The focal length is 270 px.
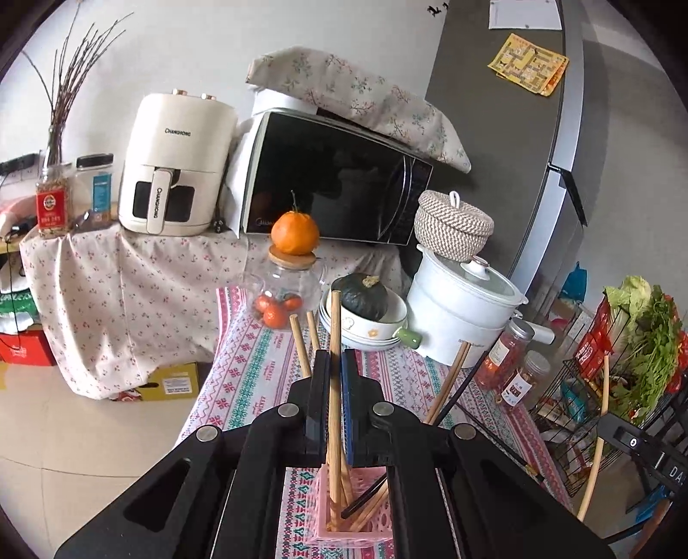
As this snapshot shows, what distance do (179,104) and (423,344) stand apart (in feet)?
2.192

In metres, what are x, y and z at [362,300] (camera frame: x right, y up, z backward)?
(0.044, -0.018, -0.447)

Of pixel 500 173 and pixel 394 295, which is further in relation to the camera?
pixel 500 173

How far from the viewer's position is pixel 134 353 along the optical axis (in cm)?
43.9

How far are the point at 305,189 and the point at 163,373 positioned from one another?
0.531 m

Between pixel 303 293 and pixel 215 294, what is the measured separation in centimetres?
21.9

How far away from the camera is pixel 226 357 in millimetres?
366

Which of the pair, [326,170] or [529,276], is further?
[529,276]

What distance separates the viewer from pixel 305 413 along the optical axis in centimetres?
7.9

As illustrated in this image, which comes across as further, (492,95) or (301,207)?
(492,95)

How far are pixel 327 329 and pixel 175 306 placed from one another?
0.363 m

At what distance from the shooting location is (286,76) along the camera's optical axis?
1.052 ft

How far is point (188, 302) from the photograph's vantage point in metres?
0.548

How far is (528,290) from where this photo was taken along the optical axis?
602 millimetres

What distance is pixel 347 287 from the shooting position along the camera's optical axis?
461 millimetres

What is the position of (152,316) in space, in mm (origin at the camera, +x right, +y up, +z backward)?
(-425, -60, -500)

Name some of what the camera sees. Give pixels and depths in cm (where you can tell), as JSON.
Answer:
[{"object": "glass jar", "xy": [286, 288]}, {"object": "chopstick", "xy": [334, 344], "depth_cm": 13.6}, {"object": "pink holder", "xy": [340, 527]}]

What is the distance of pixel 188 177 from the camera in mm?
424
